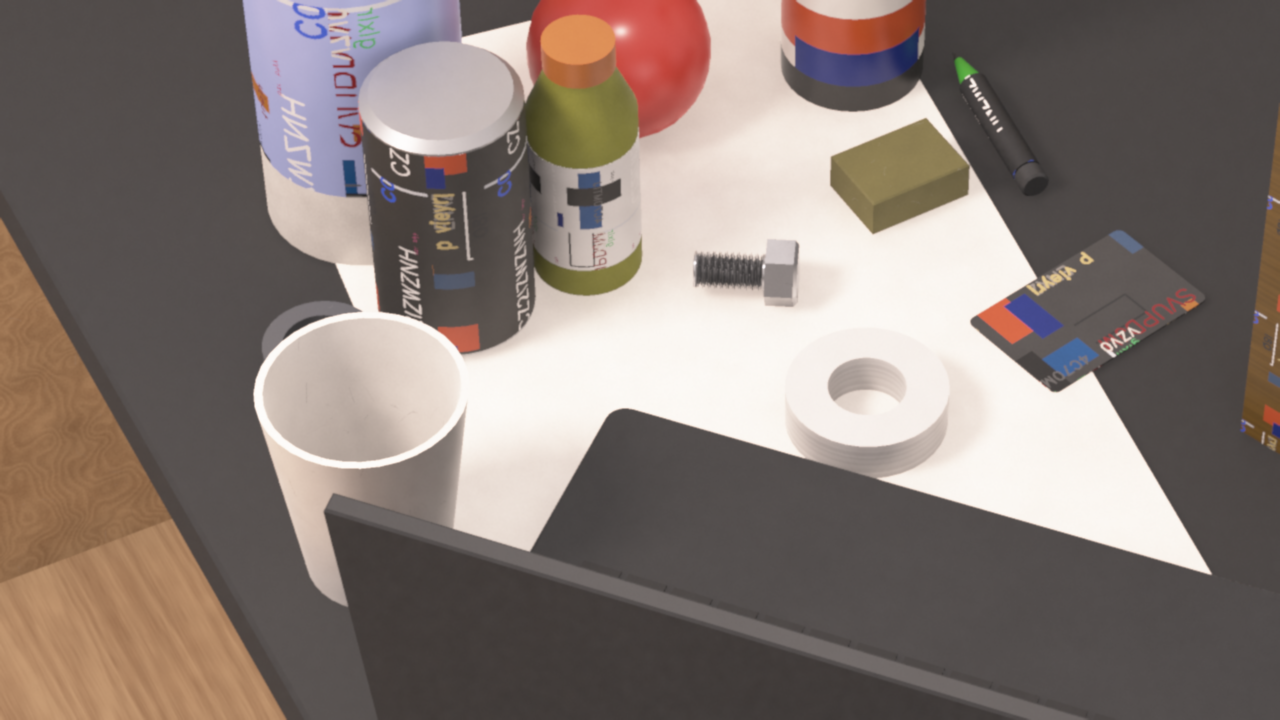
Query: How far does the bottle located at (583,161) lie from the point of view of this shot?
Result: 1.70 m from the camera.
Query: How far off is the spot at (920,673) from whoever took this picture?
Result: 1.35 m from the camera.
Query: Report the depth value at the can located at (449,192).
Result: It's 1.66 m away.
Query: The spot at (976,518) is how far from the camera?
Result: Depth: 1.64 m.
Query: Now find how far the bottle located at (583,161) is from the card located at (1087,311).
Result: 0.22 m or so.
